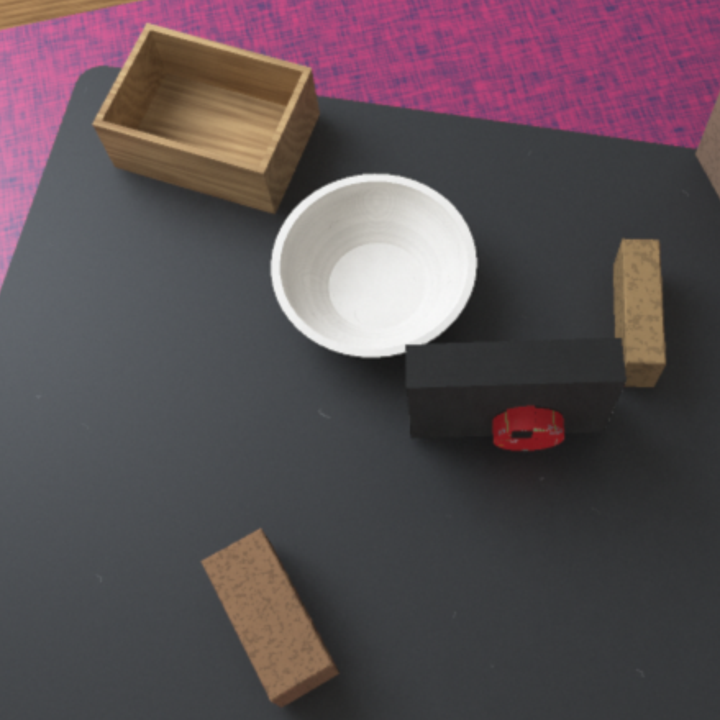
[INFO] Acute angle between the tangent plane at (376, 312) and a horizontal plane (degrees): 0
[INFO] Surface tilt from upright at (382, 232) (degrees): 48
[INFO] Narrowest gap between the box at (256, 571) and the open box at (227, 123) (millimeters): 200
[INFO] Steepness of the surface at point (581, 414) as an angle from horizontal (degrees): 90
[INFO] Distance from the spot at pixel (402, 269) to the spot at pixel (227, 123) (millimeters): 149
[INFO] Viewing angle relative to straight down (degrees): 23
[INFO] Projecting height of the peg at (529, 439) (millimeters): 12
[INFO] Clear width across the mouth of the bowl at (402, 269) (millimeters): 104
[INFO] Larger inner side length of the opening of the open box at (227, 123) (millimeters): 98
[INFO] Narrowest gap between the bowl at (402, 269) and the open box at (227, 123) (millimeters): 23
